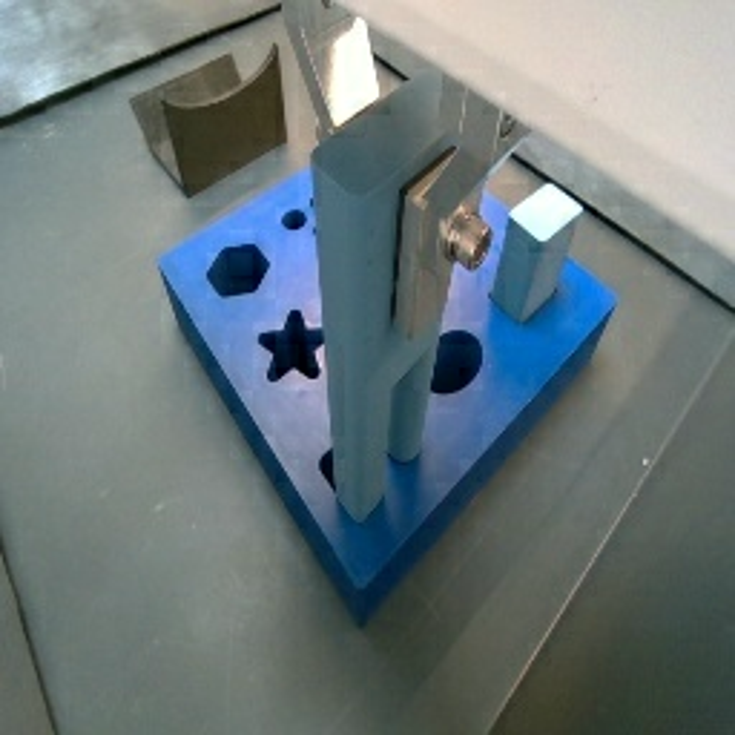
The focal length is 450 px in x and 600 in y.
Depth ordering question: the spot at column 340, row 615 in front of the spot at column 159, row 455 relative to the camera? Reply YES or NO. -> YES.
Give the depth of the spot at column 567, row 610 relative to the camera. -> 0.251 metres.
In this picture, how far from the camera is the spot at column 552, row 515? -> 0.280 metres.
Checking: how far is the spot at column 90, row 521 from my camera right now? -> 0.279 metres.
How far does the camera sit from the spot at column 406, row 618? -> 0.251 metres.
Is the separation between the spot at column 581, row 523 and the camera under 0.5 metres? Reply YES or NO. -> YES.
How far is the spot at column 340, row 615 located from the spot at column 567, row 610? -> 0.128 metres.
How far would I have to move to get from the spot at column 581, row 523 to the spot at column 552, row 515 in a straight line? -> 0.017 metres.
